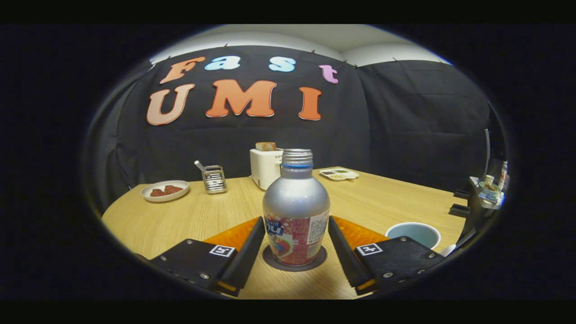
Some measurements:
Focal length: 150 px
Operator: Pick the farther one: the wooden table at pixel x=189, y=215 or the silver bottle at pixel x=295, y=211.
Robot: the wooden table
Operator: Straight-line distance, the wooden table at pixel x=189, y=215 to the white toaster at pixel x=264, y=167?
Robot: 0.279 m
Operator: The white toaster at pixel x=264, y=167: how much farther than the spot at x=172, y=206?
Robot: 0.180 m
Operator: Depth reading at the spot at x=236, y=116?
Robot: 0.633 m
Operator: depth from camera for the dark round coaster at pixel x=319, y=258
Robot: 0.161 m
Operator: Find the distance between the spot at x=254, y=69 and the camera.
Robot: 0.603 m
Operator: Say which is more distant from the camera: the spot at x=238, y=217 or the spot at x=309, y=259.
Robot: the spot at x=238, y=217
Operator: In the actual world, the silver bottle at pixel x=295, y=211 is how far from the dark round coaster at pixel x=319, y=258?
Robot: 0.115 m
